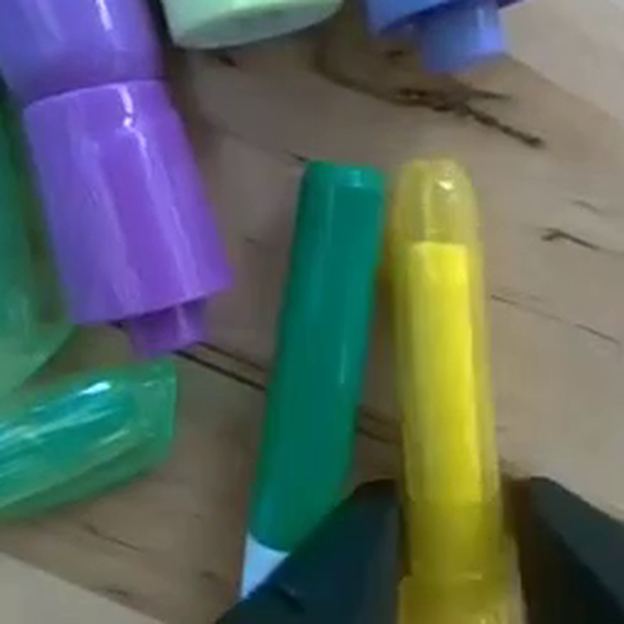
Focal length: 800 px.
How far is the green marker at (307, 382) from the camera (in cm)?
8.6
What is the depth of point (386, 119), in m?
0.090
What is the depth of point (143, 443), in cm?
9.0
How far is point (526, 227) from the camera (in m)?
0.094
